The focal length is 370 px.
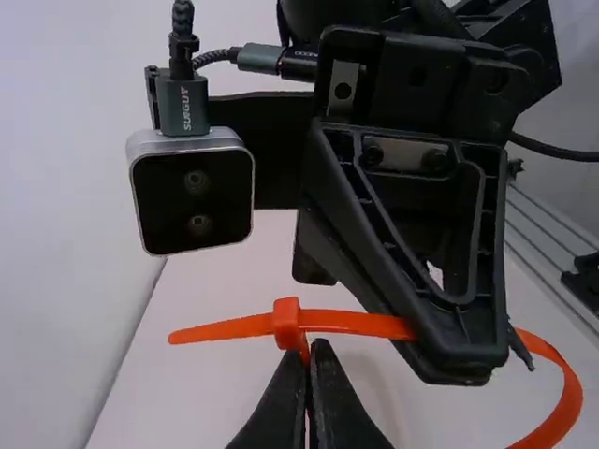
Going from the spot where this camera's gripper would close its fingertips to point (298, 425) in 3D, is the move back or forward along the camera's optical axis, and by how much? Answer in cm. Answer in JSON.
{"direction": "back", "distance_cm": 3.5}

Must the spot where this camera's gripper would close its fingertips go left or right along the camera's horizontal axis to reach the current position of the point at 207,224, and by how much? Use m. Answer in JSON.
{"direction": "left", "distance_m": 0.039}

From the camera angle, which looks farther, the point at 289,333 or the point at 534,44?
the point at 534,44

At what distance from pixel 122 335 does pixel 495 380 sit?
574 mm

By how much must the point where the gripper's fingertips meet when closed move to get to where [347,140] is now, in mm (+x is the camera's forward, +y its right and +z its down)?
(21, 12, -62)

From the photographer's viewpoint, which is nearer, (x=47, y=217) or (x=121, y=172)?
(x=47, y=217)

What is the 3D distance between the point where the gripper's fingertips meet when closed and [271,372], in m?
0.456

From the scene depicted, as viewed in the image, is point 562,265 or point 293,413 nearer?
point 293,413

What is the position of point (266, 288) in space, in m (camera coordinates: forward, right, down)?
(0.680, -0.077, 0.113)

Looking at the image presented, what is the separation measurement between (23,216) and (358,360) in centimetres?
47.7

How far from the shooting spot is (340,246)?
0.105 metres

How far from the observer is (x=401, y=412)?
0.432 metres

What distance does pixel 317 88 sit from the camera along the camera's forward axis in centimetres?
13.2

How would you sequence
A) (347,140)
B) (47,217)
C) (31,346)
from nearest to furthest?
(347,140)
(31,346)
(47,217)

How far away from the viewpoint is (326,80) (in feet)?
0.427

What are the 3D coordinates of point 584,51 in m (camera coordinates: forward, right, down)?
(0.806, 0.615, -0.392)

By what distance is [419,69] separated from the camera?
0.124 metres

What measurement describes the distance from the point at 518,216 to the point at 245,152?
0.704m

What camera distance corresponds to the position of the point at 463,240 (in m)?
0.100

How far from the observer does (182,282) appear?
74.3 centimetres

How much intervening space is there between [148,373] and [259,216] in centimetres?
47.4

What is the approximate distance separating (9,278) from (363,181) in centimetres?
48.9

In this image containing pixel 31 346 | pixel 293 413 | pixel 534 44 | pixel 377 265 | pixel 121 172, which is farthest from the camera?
pixel 121 172

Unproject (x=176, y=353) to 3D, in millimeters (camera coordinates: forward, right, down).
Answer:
(578, -209, 199)

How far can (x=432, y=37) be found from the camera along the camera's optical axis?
0.124 m

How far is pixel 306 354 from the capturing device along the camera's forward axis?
0.084 metres

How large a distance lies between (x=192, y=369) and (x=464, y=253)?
1.771ft
